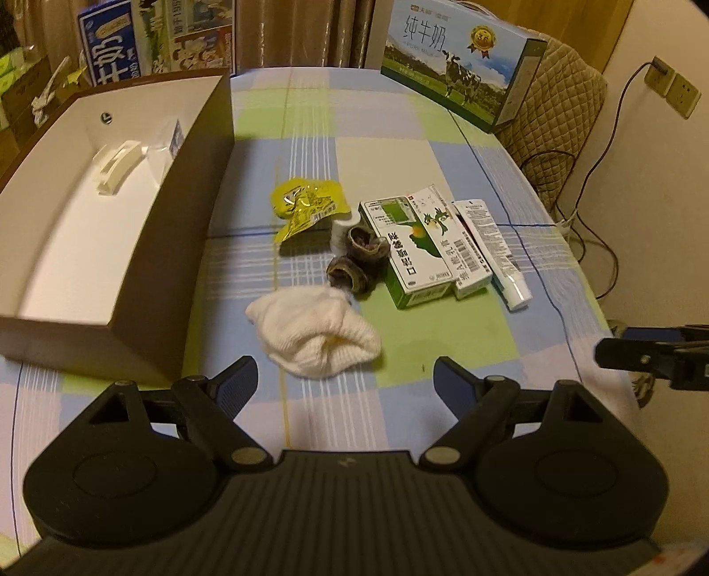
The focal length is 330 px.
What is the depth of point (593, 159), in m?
0.71
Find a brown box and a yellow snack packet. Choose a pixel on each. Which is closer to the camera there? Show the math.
Brown box: at (99, 274), depth ≈ 27.9 cm
Yellow snack packet: at (301, 200), depth ≈ 32.6 cm
Depths: 27.9 < 32.6
Answer: brown box
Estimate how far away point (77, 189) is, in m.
0.34
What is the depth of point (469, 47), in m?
0.43
